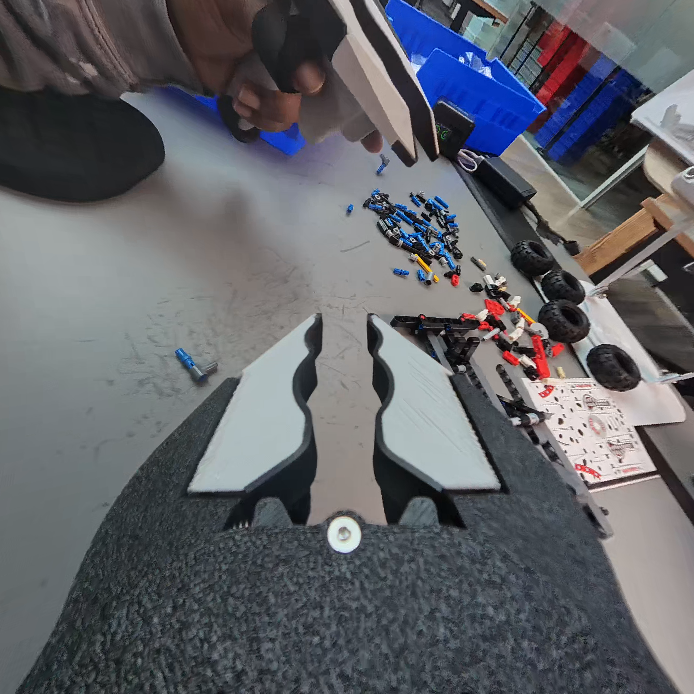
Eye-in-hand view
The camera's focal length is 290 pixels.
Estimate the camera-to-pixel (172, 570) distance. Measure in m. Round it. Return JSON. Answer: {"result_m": 0.05}
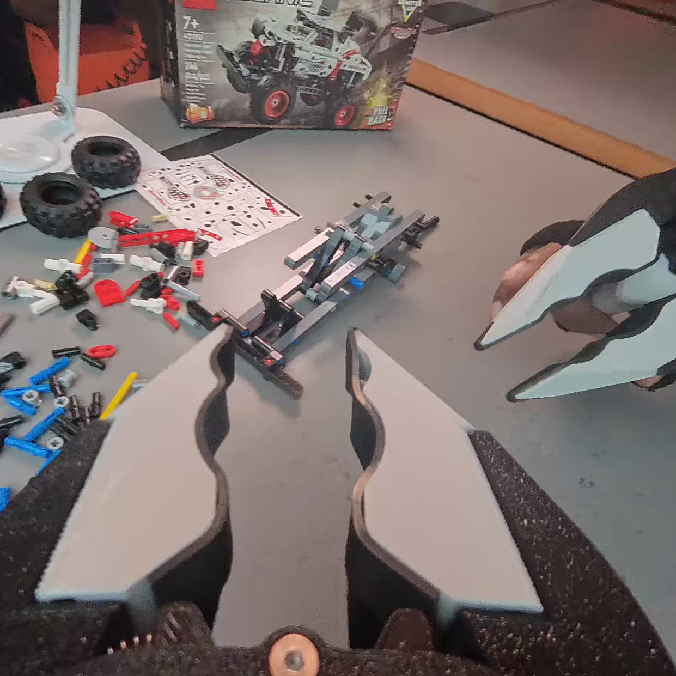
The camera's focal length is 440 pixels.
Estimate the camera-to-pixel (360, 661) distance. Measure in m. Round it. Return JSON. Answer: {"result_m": 0.05}
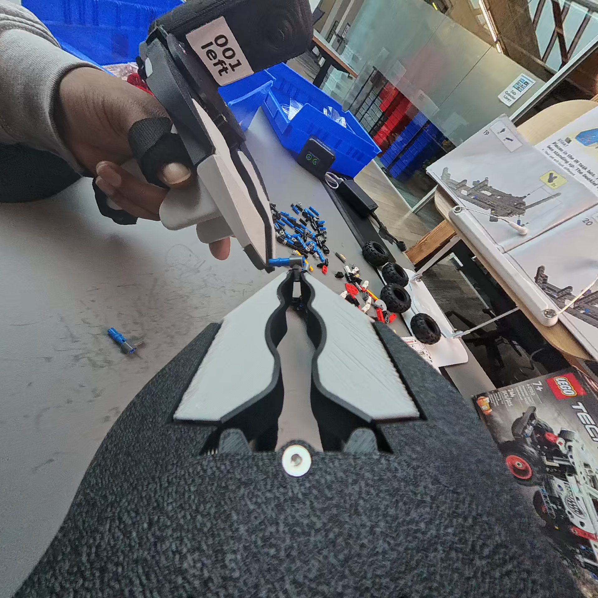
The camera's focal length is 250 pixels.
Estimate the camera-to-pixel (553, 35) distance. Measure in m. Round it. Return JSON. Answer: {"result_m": 3.02}
